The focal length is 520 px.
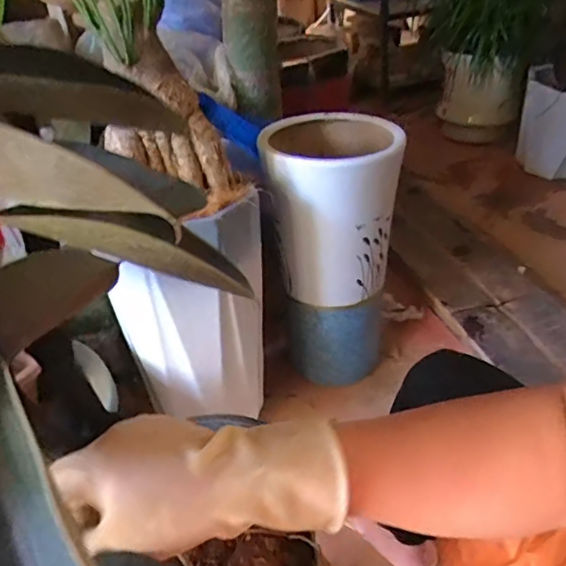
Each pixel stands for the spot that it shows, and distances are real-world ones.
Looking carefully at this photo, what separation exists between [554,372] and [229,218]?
29.77 inches

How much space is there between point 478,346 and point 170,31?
97.9cm

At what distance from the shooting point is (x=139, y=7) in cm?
73.3

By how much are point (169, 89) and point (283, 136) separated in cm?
34.3

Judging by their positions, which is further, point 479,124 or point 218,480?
point 479,124

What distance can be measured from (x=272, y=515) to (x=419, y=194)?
1646mm

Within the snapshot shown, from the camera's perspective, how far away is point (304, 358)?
1.19 m

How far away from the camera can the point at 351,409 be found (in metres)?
1.12

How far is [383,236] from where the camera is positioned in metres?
1.01

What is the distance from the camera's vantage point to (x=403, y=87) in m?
2.45

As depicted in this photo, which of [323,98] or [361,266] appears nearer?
[361,266]

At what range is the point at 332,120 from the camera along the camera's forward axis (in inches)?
40.80

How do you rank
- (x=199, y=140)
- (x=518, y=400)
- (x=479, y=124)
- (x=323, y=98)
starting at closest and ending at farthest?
1. (x=518, y=400)
2. (x=199, y=140)
3. (x=323, y=98)
4. (x=479, y=124)

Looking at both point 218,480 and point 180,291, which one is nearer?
point 218,480

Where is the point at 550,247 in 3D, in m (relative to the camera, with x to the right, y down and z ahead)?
(0.811, -0.108, 1.521)

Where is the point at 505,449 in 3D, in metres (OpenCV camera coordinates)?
(0.138, 0.103, 0.311)

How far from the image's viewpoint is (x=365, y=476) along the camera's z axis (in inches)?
12.57

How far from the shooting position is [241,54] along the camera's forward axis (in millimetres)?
1114

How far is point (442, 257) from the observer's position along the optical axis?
1.44 m

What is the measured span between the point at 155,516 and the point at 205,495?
0.090ft

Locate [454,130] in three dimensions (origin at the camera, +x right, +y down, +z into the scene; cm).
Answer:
(71.1, -63.2, 210.9)

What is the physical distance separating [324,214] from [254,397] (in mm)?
402

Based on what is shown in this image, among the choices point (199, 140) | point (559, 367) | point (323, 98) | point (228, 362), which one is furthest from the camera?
point (323, 98)
